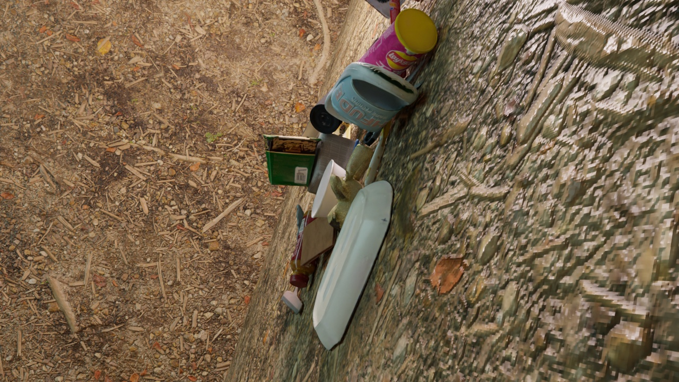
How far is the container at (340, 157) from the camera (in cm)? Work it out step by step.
Edge pixels: (327, 134), (314, 194)
Physical span across the view ≈ 13.3 cm
Span in pixels = sqrt((327 - 314)^2 + (194 - 134)^2) = 61 px
Focal length ≈ 490 px
Depth = focal length * physical span / span in pixels = 490 * 13.3 / 61 = 106.8 cm
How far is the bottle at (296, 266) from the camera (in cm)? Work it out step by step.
Edge pixels: (309, 210), (299, 288)
Physical span across the view ≈ 17.7 cm
Span in pixels = sqrt((309 - 299)^2 + (288 - 210)^2) = 79 px
Depth = focal length * physical span / span in pixels = 490 * 17.7 / 79 = 109.8 cm
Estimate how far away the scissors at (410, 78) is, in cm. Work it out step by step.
Edge pixels: (427, 58), (365, 144)
Physical span across the view ≈ 17.6 cm
Span in pixels = sqrt((427 - 365)^2 + (144 - 58)^2) = 106 px
Depth = focal length * physical span / span in pixels = 490 * 17.6 / 106 = 81.4 cm
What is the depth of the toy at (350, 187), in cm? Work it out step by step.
Edge pixels: (370, 147), (330, 225)
Physical span across the view ≈ 15.0 cm
Span in pixels = sqrt((370 - 330)^2 + (225 - 147)^2) = 88 px
Depth = focal length * physical span / span in pixels = 490 * 15.0 / 88 = 83.5 cm
